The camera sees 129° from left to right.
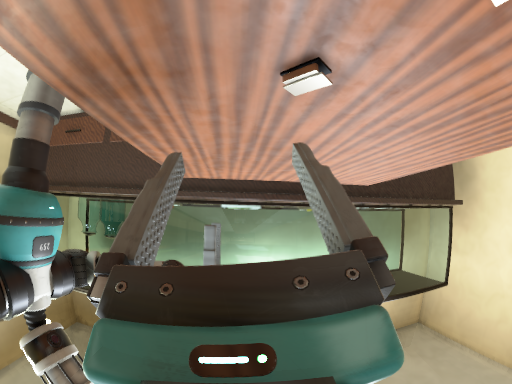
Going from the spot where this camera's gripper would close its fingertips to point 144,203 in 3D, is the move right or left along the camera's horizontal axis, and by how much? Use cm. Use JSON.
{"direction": "left", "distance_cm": 4.3}

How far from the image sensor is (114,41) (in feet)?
0.608

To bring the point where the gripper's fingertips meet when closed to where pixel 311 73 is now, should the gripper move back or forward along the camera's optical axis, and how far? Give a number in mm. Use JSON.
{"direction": "forward", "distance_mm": 73}

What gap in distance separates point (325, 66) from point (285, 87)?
0.059 m

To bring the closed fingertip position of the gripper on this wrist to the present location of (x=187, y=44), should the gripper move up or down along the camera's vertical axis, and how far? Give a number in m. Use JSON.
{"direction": "up", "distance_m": 0.141}

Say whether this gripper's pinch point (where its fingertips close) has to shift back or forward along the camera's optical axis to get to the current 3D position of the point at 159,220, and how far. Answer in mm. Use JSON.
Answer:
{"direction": "back", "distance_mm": 57}

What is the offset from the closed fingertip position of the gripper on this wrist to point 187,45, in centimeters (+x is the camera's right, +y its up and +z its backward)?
(-6.4, 14.1, -4.9)

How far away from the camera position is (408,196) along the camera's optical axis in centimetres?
208.3

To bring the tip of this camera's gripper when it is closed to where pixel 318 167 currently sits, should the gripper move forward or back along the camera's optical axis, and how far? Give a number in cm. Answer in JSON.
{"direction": "back", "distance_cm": 3.8}

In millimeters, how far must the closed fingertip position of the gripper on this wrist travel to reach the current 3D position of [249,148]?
476

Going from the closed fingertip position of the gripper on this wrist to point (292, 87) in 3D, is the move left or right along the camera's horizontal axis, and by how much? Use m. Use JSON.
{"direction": "right", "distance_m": 0.060}

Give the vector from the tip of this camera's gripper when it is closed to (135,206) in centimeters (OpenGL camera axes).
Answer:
(-4.8, -3.3, 6.1)

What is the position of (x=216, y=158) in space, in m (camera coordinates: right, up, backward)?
(-0.133, 0.113, -0.754)

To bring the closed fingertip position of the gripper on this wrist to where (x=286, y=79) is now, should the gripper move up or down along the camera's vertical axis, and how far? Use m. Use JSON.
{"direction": "up", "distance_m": 0.115}

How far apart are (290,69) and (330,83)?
2.11 inches

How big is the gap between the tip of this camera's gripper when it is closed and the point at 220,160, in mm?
632

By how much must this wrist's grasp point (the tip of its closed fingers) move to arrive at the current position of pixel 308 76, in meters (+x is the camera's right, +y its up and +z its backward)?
(0.077, 0.113, -0.080)

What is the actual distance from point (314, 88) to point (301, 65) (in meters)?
0.035

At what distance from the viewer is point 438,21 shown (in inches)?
5.00

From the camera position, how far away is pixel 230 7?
162mm
